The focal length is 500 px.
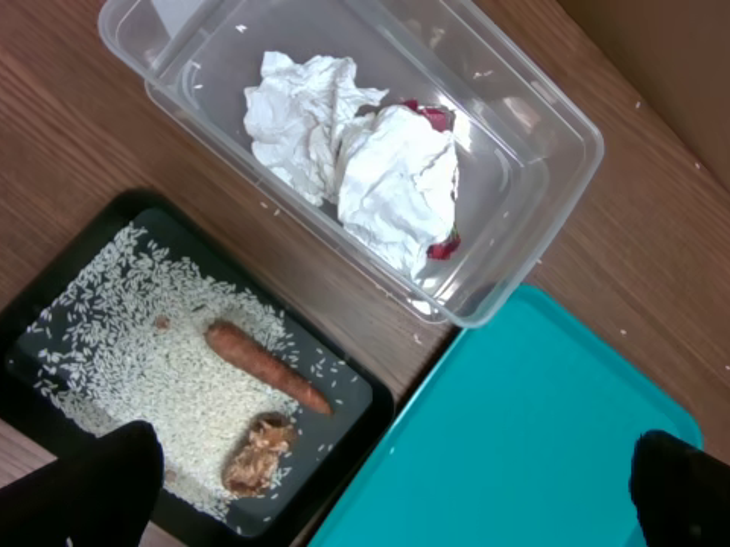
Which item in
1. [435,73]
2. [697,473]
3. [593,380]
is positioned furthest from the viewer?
[593,380]

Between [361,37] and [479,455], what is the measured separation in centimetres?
39.4

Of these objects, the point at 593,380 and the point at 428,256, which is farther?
the point at 593,380

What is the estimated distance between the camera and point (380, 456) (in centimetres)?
43.6

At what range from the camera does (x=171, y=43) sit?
38.0cm

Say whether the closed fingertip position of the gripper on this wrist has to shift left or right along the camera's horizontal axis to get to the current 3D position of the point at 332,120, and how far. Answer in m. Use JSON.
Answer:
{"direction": "left", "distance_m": 0.031}

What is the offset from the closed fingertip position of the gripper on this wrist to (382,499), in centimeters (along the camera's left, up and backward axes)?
(-1.0, -16.8, -34.4)

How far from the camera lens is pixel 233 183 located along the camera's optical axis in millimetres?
415

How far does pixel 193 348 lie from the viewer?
0.408 m

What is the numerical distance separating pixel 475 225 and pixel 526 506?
0.907 ft

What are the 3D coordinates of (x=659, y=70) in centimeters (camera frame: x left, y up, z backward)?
(-28.0, 19.3, -44.8)

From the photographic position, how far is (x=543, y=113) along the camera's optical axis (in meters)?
0.378

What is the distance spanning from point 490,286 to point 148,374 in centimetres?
27.9

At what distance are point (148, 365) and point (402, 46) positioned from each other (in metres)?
0.343

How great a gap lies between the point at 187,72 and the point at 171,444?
298 mm

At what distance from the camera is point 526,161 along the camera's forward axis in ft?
1.477

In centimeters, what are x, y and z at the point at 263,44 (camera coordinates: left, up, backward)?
(8.3, 19.0, -41.5)

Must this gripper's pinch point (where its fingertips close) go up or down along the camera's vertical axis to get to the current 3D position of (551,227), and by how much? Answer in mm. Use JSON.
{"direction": "up", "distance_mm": 68}

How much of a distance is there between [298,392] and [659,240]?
0.393 meters

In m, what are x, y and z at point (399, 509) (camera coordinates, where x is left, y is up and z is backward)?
(-0.031, -0.213, -0.442)

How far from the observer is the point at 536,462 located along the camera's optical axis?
1.531 ft

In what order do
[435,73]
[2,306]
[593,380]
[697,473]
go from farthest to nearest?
[593,380], [435,73], [2,306], [697,473]

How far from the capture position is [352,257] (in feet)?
1.417

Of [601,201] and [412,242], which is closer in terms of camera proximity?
[412,242]

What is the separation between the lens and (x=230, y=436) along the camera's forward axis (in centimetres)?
41.2

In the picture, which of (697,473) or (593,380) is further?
(593,380)

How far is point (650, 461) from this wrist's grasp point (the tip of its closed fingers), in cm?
4.7
